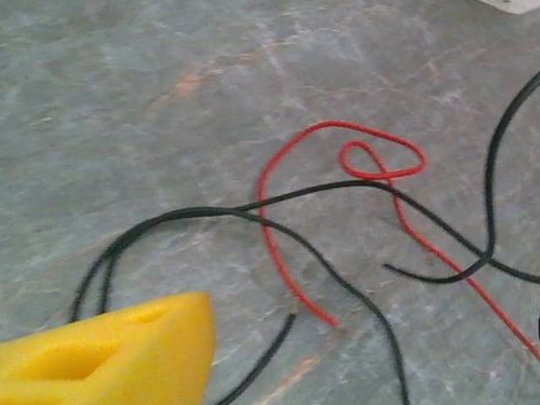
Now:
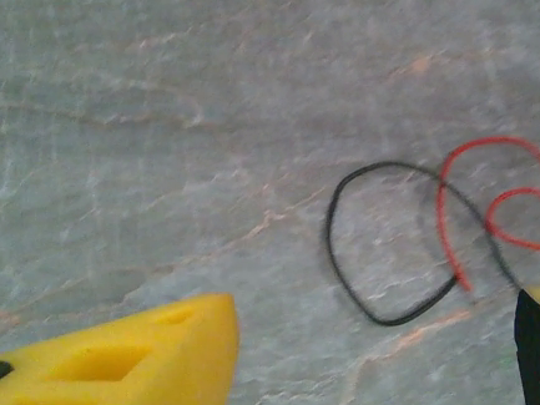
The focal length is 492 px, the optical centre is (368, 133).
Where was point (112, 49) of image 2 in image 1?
out of view
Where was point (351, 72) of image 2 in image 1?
[91, 122]
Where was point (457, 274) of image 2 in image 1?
[290, 318]
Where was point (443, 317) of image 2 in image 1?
[286, 376]
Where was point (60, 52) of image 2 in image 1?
out of view
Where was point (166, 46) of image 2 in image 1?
out of view
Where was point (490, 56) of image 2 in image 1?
[274, 50]
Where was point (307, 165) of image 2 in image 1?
[53, 263]
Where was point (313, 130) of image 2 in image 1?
[52, 214]
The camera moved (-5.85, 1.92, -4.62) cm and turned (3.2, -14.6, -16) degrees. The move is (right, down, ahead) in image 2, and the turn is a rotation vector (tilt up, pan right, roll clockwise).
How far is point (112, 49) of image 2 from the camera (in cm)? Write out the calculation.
Same point in image 1: out of view, so can't triangulate
Estimated depth ≈ 26.7 cm
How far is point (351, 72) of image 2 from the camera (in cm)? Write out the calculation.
Same point in image 1: (91, 122)
Lens distortion: small
Without the rotation = (91, 122) rotated by (-3.2, 14.6, 16) degrees = (246, 97)
Shift in x = 246 - 351 = -105 px
Pixels from centre = 246 - 368 = -122 px
Depth = (focal length * move right - pixels from centre * move ahead) / shift = (492 * (-5.85) - (-122) * (-4.62)) / (-105) = (-2878.2 - 563.64) / (-105) = -3441.84 / (-105) = 32.8 cm
